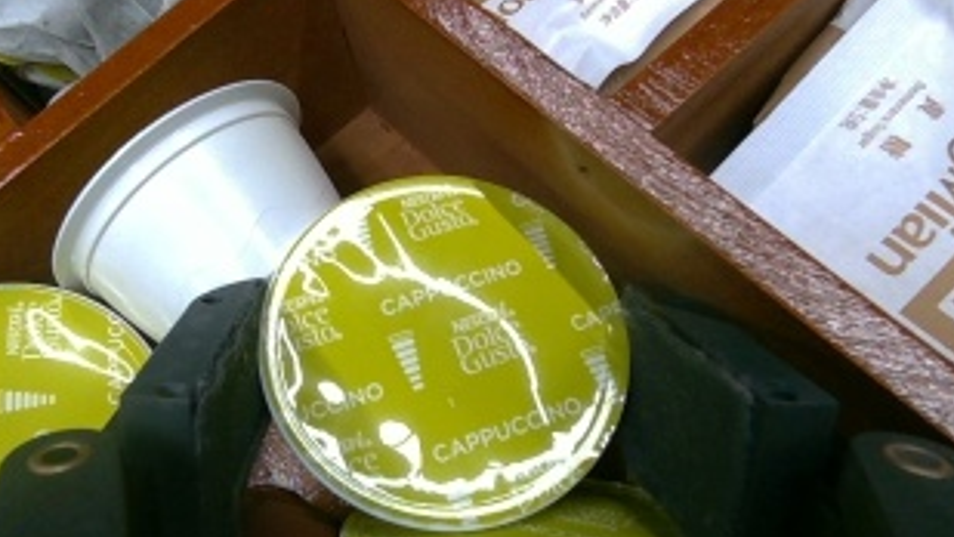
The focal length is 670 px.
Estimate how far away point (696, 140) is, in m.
0.10
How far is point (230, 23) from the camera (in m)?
0.11
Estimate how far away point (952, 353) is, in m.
0.08
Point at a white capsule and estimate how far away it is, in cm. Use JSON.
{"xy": [192, 199], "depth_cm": 10.1}
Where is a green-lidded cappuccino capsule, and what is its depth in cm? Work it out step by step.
Position in the image: (443, 350)
Edge pixels: (315, 224), (575, 484)
Apparent size = √((575 − 315)² + (484 − 224)²) = 368 px
Real size ≈ 4.6 cm
Distance = focal length × real size ÷ apparent size = 670 × 4.6 ÷ 368 = 8.4 cm
